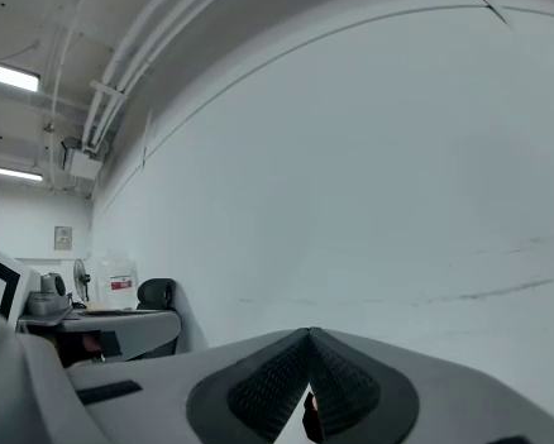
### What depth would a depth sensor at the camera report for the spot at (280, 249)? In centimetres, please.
Estimated at 65.3 centimeters.

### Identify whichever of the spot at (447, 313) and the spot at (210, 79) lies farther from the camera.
The spot at (210, 79) lies farther out.

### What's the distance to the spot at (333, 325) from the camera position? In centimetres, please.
I'd say 50.8 centimeters.

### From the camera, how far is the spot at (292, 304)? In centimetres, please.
Around 59.7 centimeters.

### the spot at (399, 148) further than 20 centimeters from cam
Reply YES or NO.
YES

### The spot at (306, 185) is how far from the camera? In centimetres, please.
62.5 centimeters from the camera.

